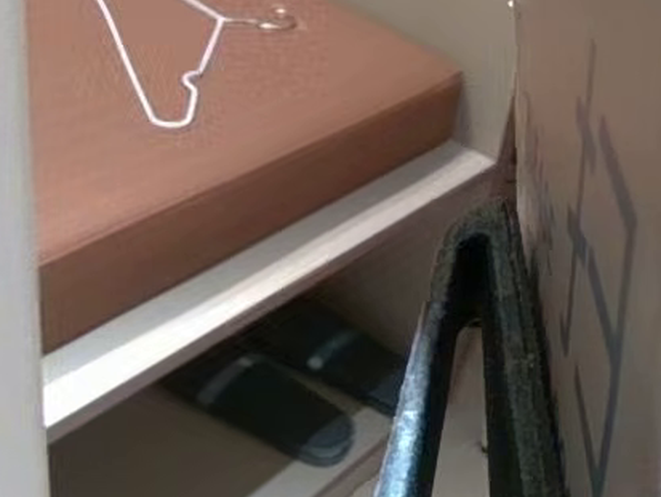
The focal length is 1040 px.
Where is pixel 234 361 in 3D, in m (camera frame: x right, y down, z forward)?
(-0.117, 0.135, 1.255)

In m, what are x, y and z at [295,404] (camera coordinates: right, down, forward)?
(-0.044, 0.182, 1.214)

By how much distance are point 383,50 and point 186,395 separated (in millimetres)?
459

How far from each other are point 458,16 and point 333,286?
414 millimetres

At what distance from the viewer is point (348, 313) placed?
1.34 metres

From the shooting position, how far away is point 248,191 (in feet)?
2.88

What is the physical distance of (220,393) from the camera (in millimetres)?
1217

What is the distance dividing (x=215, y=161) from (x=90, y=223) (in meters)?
0.13

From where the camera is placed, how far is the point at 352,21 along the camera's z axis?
111.7 centimetres

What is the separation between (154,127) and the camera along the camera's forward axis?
0.88m

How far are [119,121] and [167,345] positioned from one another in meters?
0.20

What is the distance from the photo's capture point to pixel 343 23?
1.10m

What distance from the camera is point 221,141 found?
88.2cm

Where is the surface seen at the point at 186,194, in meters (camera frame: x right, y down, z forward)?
(-0.113, -0.041, 0.823)

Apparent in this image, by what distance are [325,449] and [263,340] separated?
0.612 ft

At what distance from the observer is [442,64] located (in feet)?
3.54

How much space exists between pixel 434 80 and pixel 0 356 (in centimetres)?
63.4

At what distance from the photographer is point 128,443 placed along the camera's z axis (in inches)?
46.47
